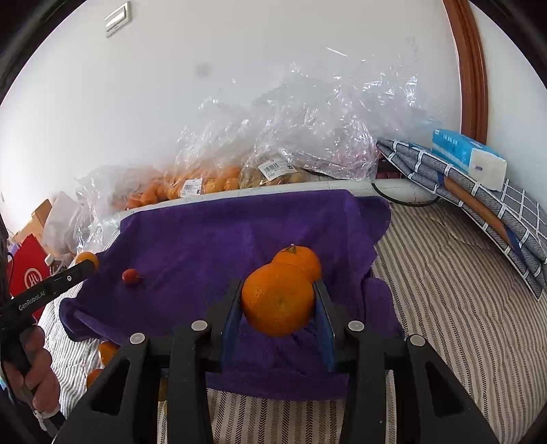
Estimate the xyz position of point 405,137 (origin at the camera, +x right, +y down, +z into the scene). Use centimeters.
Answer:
(17.3, -12.8, 22.4)

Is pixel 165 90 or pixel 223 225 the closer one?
pixel 223 225

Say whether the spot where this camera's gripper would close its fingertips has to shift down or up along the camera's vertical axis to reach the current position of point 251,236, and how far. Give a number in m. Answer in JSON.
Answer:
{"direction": "up", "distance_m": 0.032}

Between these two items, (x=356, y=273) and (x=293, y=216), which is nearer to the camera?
(x=356, y=273)

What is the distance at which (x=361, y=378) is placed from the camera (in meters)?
0.049

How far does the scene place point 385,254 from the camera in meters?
0.200

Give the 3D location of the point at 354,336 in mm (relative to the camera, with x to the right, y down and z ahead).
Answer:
(29, 40, 70)

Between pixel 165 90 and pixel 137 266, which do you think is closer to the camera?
pixel 137 266

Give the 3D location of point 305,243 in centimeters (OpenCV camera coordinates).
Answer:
(2.9, 1.1, 21.7)

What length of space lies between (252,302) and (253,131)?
0.329 metres

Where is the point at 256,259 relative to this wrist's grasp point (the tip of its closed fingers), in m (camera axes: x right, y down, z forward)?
(-0.022, -0.009, 0.079)

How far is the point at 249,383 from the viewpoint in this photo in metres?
0.100

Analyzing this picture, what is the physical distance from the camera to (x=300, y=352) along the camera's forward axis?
0.133 metres

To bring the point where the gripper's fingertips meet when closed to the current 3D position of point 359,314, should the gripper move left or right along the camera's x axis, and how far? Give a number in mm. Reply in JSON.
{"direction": "right", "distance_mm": 57}

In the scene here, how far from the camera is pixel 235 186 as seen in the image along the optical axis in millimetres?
334

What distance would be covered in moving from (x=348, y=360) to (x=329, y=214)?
18.7 cm

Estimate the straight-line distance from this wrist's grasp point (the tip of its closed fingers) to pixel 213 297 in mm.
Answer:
87

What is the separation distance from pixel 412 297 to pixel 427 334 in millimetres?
39

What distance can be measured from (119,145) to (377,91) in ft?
1.865

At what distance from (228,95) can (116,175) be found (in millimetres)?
277

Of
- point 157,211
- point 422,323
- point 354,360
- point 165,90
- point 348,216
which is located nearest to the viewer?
point 354,360

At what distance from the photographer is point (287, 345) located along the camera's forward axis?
5.50 inches

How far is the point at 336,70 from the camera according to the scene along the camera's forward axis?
220 millimetres

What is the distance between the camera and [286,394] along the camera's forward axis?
0.100 metres

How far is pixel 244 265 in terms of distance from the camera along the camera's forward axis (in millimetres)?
208

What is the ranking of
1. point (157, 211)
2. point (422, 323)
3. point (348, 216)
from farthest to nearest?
point (157, 211) > point (348, 216) > point (422, 323)

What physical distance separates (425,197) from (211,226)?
29.3 cm
